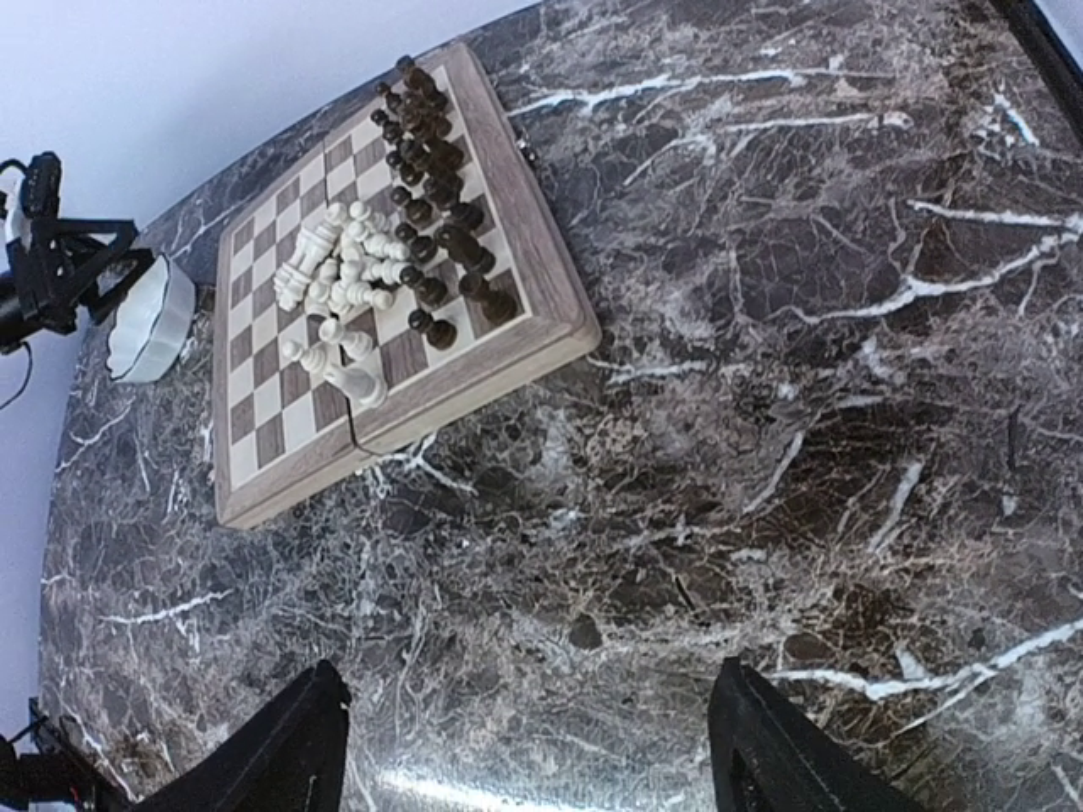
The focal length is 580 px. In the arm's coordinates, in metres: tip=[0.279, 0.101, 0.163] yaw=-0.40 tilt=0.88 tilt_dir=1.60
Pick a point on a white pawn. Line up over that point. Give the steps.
White pawn: pixel (356, 342)
Where the gripper would land: (697, 637)
Gap right in the picture ~ -0.170 m
Gap up in the picture ~ 0.158 m
Picture right, in the arm's axes = (cos(yaw), sin(yaw)) = (cos(-0.40), sin(-0.40)) = (0.921, -0.389)
Picture up, in the arm's axes = (-sin(yaw), cos(yaw)) = (0.389, 0.921)
Move = gap right * picture right + gap up * picture up = -0.170 * (0.921, -0.389) + 0.158 * (0.389, 0.921) = (-0.095, 0.212) m
Goal = tip + move = (0.279, 0.101) + (-0.095, 0.212) = (0.184, 0.313) m
Length of the move = sqrt((-0.095)**2 + 0.212**2) = 0.232 m
Lined up to begin with (within 0.02 m)? 0.232 >= 0.02, so no
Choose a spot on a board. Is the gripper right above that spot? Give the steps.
Board: pixel (291, 435)
Where the gripper would land: (697, 637)
Gap right in the picture ~ -0.234 m
Gap up in the picture ~ 0.115 m
Picture right, in the arm's axes = (cos(yaw), sin(yaw)) = (cos(-0.40), sin(-0.40)) = (0.921, -0.389)
Picture up, in the arm's axes = (-sin(yaw), cos(yaw)) = (0.389, 0.921)
Move = gap right * picture right + gap up * picture up = -0.234 * (0.921, -0.389) + 0.115 * (0.389, 0.921) = (-0.171, 0.197) m
Goal = tip + move = (0.279, 0.101) + (-0.171, 0.197) = (0.108, 0.298) m
Length of the move = sqrt((-0.171)**2 + 0.197**2) = 0.261 m
Lined up (within 0.02 m)? 0.261 >= 0.02, so no
